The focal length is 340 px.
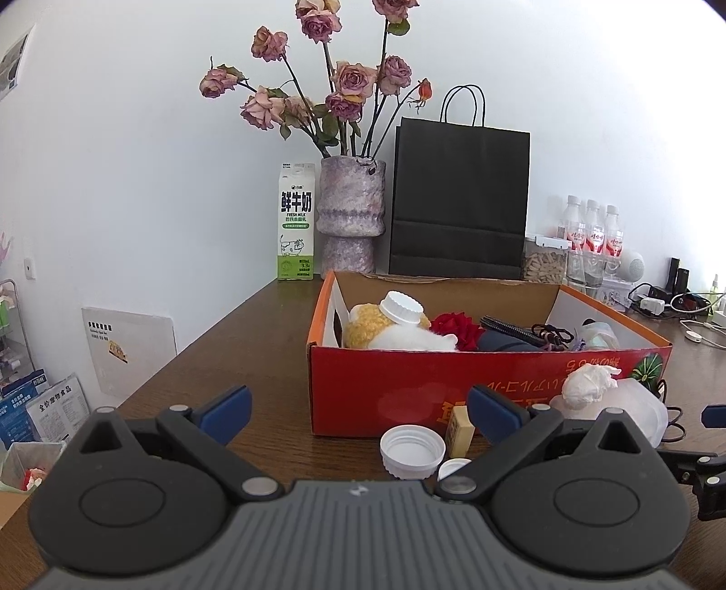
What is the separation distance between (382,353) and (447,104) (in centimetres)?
60.3

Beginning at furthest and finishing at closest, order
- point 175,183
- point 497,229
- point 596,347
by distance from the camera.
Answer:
point 175,183 > point 497,229 > point 596,347

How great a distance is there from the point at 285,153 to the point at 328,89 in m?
0.176

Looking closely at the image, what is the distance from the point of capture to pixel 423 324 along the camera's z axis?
1.124 feet

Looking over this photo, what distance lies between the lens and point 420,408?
0.216 m

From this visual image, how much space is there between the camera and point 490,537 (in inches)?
1.69

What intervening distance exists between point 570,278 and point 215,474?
68.2cm

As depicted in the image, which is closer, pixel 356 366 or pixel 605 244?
pixel 356 366

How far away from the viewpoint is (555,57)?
553 mm

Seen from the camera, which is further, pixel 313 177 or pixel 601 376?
pixel 313 177

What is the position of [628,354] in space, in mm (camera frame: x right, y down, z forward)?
(219, 42, 211)

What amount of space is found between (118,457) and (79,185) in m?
1.154

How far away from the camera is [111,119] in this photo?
682mm

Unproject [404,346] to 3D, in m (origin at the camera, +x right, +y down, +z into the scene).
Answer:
(0.037, 0.035, 0.277)

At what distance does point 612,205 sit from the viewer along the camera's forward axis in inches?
24.46

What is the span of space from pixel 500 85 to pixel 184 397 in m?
0.812

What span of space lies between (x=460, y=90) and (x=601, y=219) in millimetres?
438

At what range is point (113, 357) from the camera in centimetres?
90.0

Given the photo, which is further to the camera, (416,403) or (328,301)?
(328,301)

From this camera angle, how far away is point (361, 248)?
63.8cm

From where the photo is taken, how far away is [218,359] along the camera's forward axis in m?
0.331

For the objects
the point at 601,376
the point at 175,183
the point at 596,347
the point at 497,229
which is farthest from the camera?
the point at 175,183

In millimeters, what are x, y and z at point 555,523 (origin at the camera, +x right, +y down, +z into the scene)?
(34, 38, 42)
